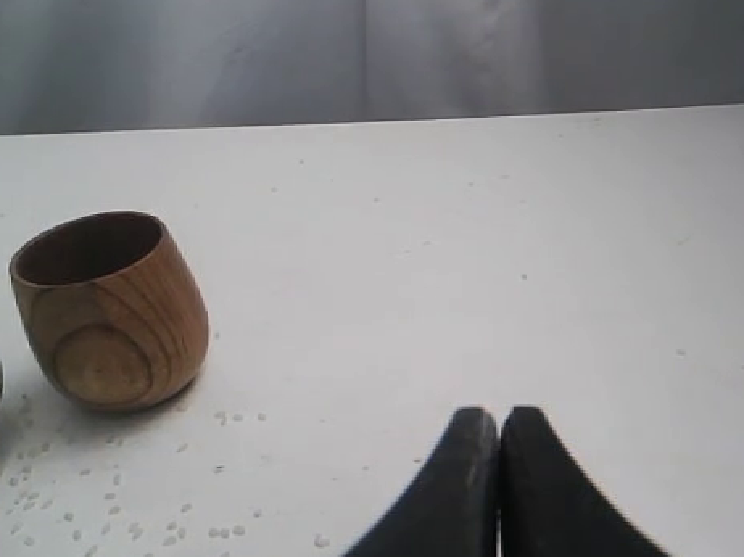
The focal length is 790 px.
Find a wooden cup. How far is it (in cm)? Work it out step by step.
Location: (111, 311)
Endpoints: (81, 217), (145, 408)
Span in pixels = √((145 − 81)² + (408 − 217)²) = 201 px
Actual span ≈ 9.6 cm
Distance from the camera = focal length × actual span ÷ span in pixels = 790 × 9.6 ÷ 201 = 37.7 cm
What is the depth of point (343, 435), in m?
0.380
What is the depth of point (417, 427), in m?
0.385
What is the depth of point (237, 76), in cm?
83.3
